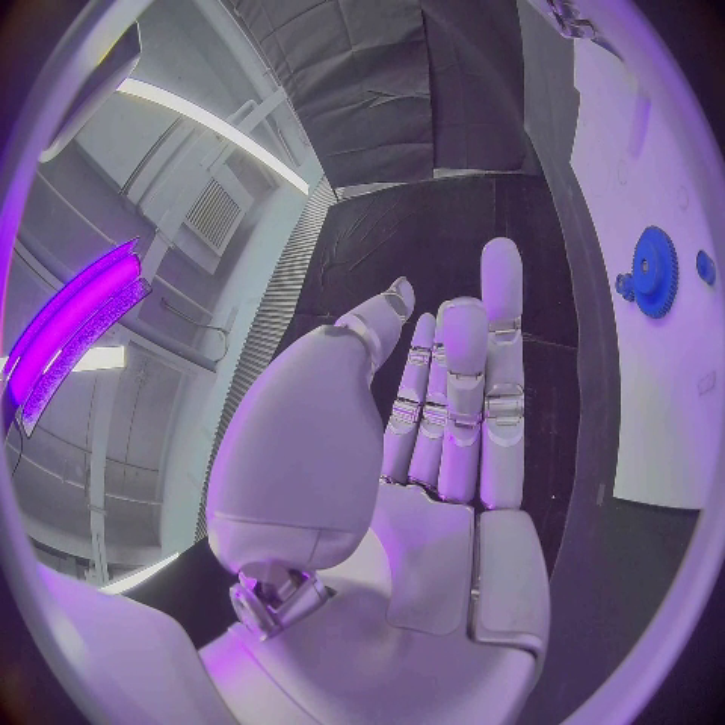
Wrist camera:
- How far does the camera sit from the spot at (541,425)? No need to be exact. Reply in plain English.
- Close to 534 mm.
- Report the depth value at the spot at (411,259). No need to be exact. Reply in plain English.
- 934 mm.
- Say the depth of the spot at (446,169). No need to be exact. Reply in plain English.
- The spot at (446,169) sits about 904 mm away.
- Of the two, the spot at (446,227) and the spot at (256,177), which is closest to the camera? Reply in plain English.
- The spot at (446,227) is the nearer one.
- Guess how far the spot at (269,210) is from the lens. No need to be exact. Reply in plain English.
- I'd say 1958 mm.
